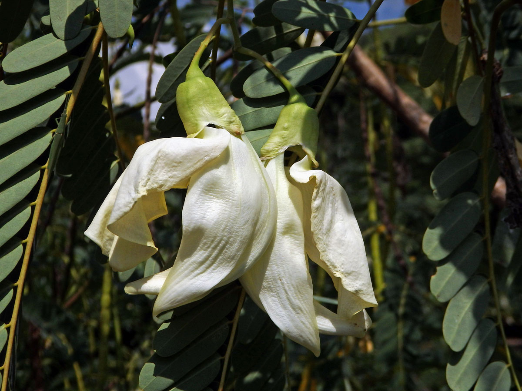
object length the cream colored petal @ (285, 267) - 6.4 cm
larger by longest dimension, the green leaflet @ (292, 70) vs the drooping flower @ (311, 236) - The drooping flower
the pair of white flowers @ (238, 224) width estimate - 9.7 cm
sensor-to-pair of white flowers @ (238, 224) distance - 25.7 cm
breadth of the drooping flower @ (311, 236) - 4.5 cm
